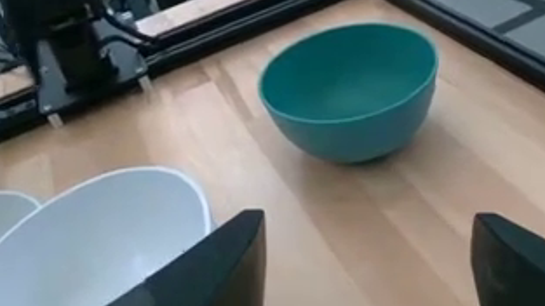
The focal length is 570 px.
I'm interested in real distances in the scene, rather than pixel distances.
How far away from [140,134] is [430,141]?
11.86 inches

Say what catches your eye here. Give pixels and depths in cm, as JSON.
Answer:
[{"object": "dark teal bowl", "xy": [350, 87], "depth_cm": 53.3}]

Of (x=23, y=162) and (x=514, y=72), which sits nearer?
(x=514, y=72)

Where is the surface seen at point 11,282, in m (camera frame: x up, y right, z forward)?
(-0.073, -0.146, 0.329)

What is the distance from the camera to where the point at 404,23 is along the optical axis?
63.9 cm

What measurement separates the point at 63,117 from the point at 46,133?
0.026 m

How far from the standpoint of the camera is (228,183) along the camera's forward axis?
0.498 metres

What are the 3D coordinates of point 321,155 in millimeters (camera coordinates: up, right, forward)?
(-2, 41, 456)

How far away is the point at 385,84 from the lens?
518 mm

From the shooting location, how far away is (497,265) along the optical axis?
0.298 feet

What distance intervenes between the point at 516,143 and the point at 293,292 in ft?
0.714

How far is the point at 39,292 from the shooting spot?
336mm

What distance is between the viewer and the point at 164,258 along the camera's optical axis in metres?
0.340

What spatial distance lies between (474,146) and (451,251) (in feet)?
0.368

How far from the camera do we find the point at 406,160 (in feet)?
1.510

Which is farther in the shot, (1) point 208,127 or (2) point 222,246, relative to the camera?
(1) point 208,127

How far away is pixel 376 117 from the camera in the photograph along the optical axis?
41.0 centimetres

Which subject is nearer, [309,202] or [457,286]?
[457,286]
